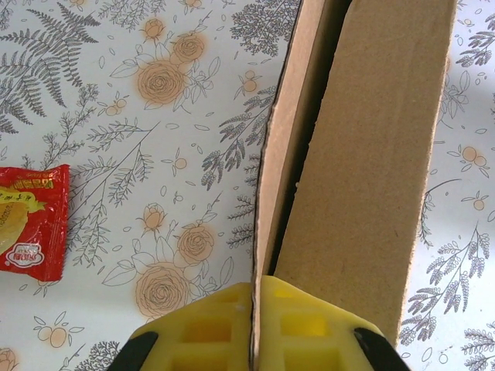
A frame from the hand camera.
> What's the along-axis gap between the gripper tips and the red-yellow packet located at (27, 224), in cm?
11.1 centimeters.
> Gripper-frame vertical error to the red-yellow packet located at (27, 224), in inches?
Down 1.8 inches.
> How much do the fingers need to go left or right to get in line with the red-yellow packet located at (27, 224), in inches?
Left 6.4 inches.
